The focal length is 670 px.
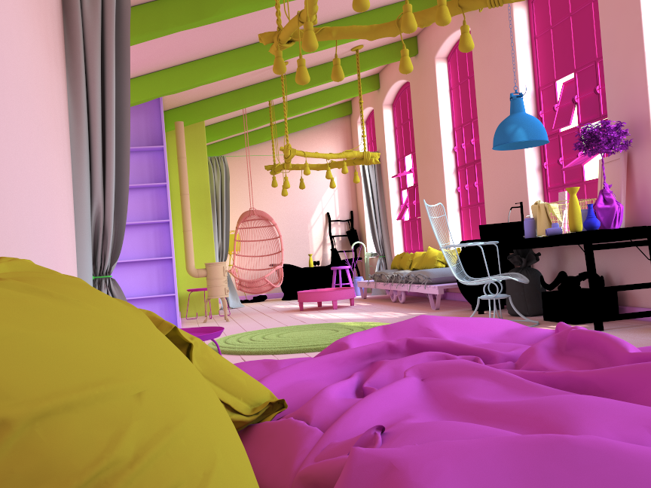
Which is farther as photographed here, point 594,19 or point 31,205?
point 594,19

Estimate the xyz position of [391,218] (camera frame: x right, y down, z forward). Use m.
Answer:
(1.22, -0.47, 12.43)

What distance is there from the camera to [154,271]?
858 centimetres

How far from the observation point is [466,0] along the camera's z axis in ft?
14.4

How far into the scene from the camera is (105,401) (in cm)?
88

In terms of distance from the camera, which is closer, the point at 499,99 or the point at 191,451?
the point at 191,451

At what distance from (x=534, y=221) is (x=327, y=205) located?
8.12 m

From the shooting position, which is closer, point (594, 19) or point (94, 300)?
point (94, 300)

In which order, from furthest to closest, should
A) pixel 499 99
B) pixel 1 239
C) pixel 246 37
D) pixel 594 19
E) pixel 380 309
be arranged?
1. pixel 380 309
2. pixel 499 99
3. pixel 246 37
4. pixel 594 19
5. pixel 1 239

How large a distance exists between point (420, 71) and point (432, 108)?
2.54 ft

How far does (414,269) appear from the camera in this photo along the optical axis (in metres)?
9.95

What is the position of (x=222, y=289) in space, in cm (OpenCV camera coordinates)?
(-142, 63, 920)

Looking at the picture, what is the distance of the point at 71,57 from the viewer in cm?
391

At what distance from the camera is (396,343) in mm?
2231

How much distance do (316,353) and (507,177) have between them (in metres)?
3.87

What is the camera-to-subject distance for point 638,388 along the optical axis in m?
1.57

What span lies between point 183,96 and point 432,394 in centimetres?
819

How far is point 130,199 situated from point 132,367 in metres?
7.93

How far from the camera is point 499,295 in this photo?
6194 millimetres

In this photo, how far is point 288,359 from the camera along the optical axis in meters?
2.36

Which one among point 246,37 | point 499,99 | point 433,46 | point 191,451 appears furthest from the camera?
point 433,46

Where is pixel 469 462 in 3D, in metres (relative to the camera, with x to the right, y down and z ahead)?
(0.24, 0.37, 1.13)

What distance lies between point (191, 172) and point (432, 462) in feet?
32.6
